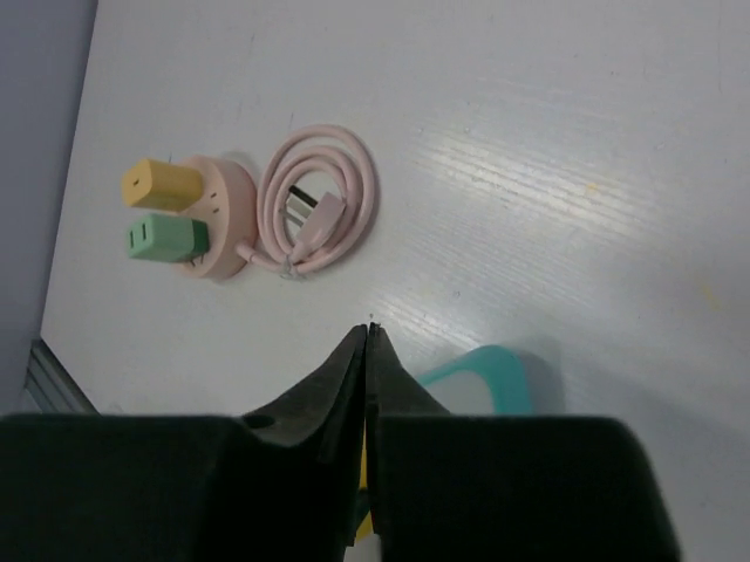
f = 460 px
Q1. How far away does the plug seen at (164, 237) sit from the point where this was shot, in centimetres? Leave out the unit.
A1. 32.6

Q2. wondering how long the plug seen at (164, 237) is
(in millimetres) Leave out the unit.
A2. 57

